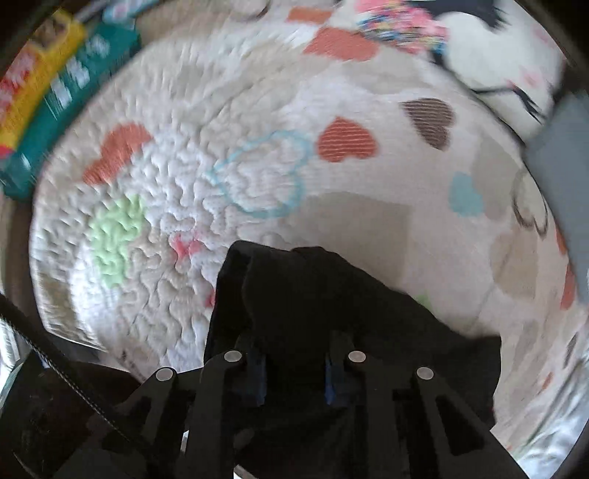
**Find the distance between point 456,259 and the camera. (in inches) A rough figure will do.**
approximately 8 in

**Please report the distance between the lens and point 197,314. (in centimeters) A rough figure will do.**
approximately 19 cm

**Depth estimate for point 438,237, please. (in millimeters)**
approximately 201 mm

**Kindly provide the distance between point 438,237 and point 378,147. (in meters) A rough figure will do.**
approximately 0.12 m

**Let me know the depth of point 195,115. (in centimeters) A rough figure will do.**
approximately 21 cm

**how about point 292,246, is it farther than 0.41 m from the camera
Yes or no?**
no

